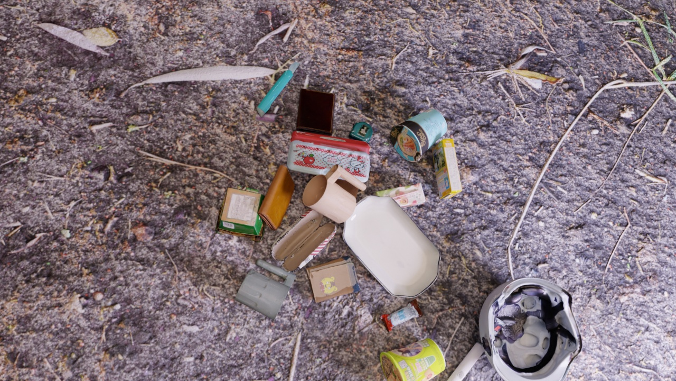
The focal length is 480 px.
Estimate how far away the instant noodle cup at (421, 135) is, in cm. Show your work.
Edges: (438, 111), (397, 152)
Physical size ≈ 15.2 cm
Apparent size = √((438 − 397)² + (152 − 111)²) = 58 px
Distance from the camera = focal length × physical size / apparent size = 480 × 15.2 / 58 = 125.8 cm
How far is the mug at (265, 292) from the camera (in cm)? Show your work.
Edges: (276, 265), (254, 309)
Physical size ≈ 11.5 cm
Apparent size = √((276 − 254)² + (309 − 265)²) = 49 px
Distance from the camera = focal length × physical size / apparent size = 480 × 11.5 / 49 = 112.7 cm
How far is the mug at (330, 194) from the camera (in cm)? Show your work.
Edges: (306, 184), (354, 210)
Physical size ≈ 12.9 cm
Apparent size = √((354 − 306)² + (210 − 184)²) = 55 px
Distance from the camera = focal length × physical size / apparent size = 480 × 12.9 / 55 = 112.6 cm
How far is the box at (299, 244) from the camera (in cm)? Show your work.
Edges: (284, 269), (331, 222)
Physical size ≈ 15.8 cm
Apparent size = √((331 − 284)² + (269 − 222)²) = 66 px
Distance from the camera = focal length × physical size / apparent size = 480 × 15.8 / 66 = 114.9 cm
